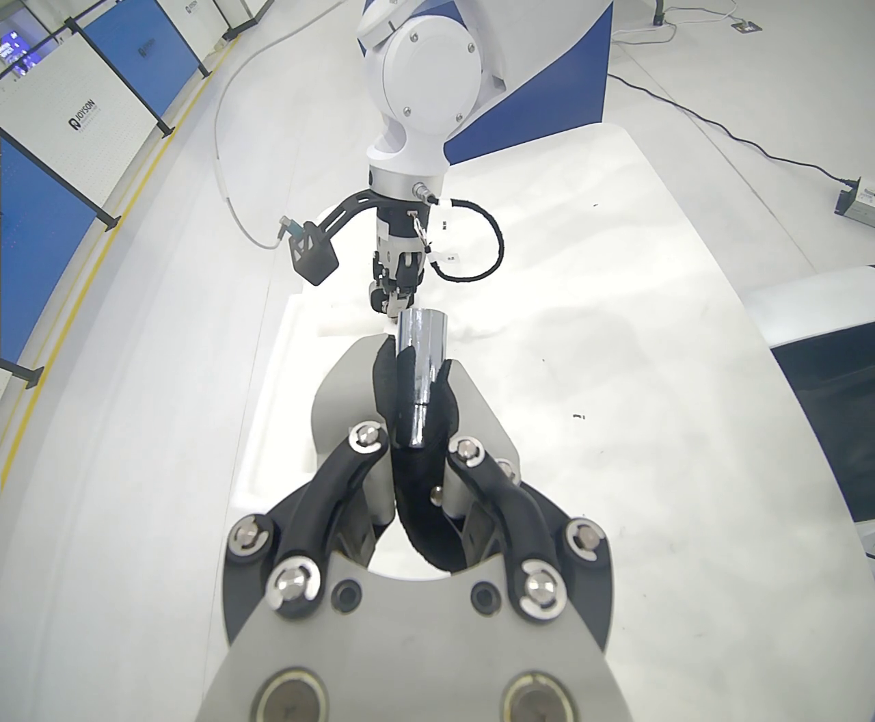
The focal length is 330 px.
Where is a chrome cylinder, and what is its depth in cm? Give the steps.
Position in the image: (420, 327)
Edges: (421, 309), (421, 447)
Span in the image = 447 - 309 = 138 px
Physical span ~ 5.0 cm
Depth = focal length * physical span / span in the image = 330 * 5.0 / 138 = 12.0 cm
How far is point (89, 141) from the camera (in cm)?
248.7
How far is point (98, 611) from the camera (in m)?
1.104
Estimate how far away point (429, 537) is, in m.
0.110
